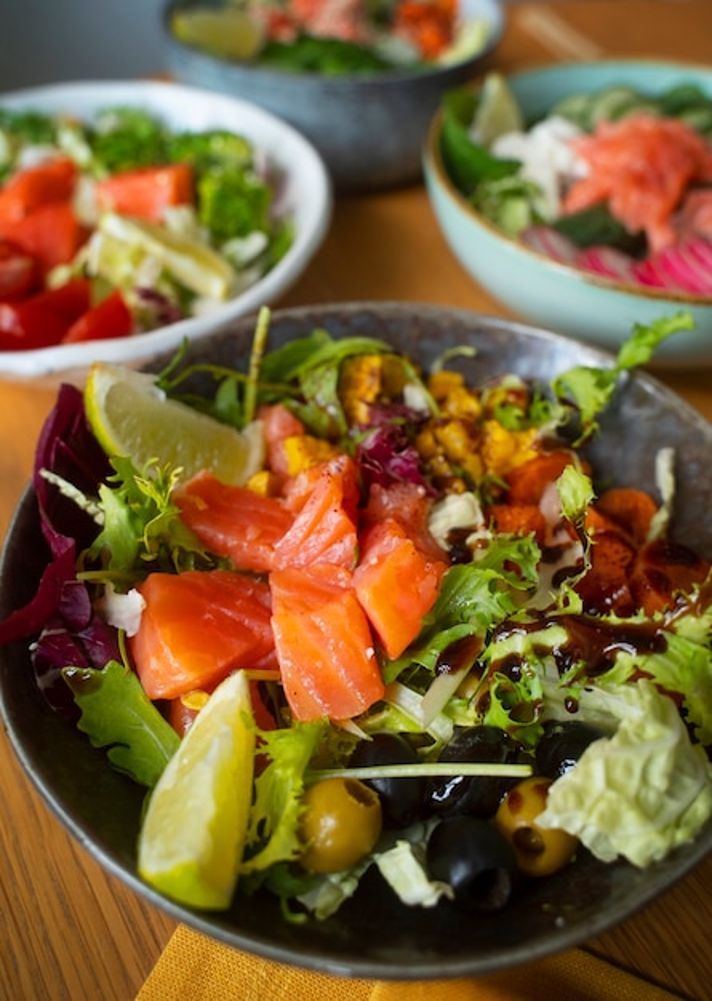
Seen from the camera, which is farther off, the lemon wedge seen at x=204, y=805 or the broccoli floret seen at x=210, y=151? Reply in plain English.
In terms of distance to the camera, between the lemon wedge seen at x=204, y=805 and the broccoli floret seen at x=210, y=151 the larger belongs to the broccoli floret.
What is the distance between the camera and the black olive seen at x=392, y=789? Reply in plain English.
The z-distance from the camera to the black olive seen at x=392, y=789 is 0.389m.
Length of the lemon wedge seen at x=204, y=805 (longest side)? Reply in plain English.
In the real world, the longest dimension of the lemon wedge seen at x=204, y=805 is about 0.062m.
